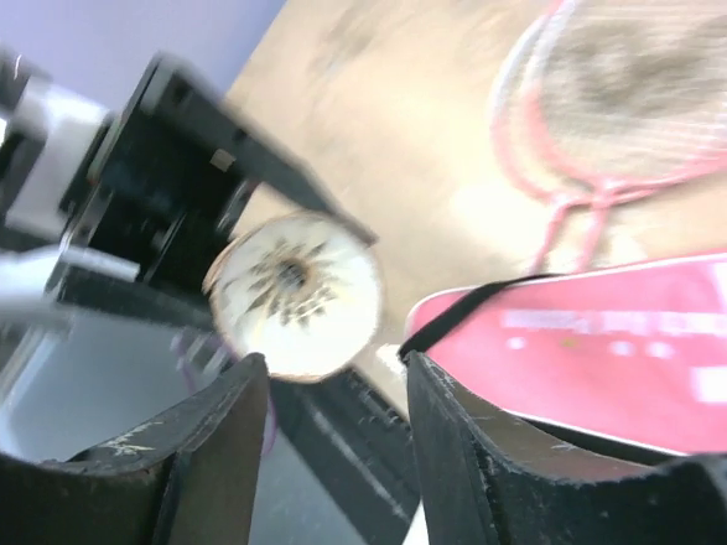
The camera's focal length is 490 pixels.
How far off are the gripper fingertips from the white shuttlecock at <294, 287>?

6.6 cm away.

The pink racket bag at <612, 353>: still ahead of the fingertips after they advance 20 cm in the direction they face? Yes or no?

No

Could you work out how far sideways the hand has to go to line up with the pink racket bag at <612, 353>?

Just about 21.0 cm right.

